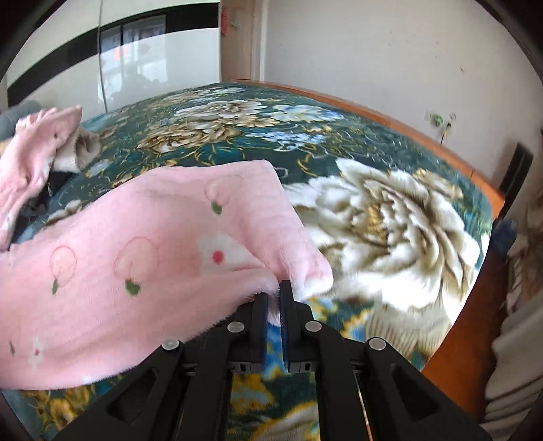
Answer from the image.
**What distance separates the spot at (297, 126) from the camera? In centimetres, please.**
Around 36.8 centimetres.

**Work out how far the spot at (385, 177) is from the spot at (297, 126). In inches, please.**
approx 8.4 inches

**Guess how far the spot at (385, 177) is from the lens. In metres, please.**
The depth is 0.236 metres.

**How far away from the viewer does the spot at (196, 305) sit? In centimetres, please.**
The depth is 10.6 centimetres.

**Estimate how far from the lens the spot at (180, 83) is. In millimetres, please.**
The spot at (180, 83) sits about 1306 millimetres away.

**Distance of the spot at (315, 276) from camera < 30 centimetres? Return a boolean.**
true

